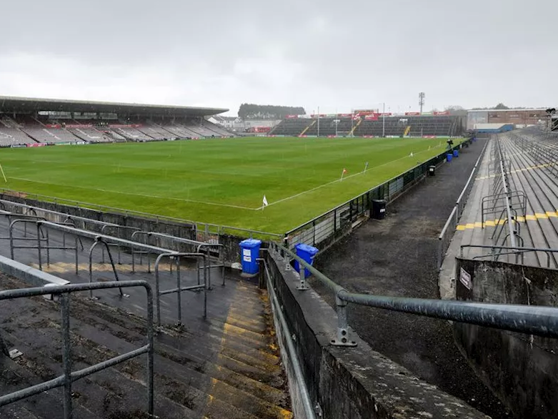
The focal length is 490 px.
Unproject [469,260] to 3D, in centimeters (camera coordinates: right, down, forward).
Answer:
(375, 103, 1037)

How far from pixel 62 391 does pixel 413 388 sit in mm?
3123

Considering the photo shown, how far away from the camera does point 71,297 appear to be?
7.15m

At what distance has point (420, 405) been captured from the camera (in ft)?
10.5

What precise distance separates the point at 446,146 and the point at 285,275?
2844 inches

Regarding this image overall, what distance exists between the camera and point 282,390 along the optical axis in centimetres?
527

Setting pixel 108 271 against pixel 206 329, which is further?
pixel 108 271

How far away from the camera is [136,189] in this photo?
96.9ft

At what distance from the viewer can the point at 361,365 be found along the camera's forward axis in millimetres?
3754

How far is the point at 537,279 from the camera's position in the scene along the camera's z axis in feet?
28.1

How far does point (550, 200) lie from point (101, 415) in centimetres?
1809

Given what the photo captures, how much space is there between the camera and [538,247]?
39.0ft

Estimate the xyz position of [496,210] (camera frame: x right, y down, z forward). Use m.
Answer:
(7.40, 0.05, 18.07)

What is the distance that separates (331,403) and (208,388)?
1493mm

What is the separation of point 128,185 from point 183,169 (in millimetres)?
10383

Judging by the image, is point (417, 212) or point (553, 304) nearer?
point (553, 304)

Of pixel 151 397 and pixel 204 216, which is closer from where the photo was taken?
pixel 151 397

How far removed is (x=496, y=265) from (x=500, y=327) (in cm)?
880

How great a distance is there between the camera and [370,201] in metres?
22.7

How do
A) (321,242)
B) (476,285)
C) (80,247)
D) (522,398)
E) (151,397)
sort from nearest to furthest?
(151,397)
(522,398)
(476,285)
(80,247)
(321,242)

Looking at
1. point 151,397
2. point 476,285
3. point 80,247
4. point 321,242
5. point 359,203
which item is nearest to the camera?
point 151,397

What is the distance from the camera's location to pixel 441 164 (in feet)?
158

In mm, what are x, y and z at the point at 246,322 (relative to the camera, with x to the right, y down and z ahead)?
(-537, 1845, 7960)
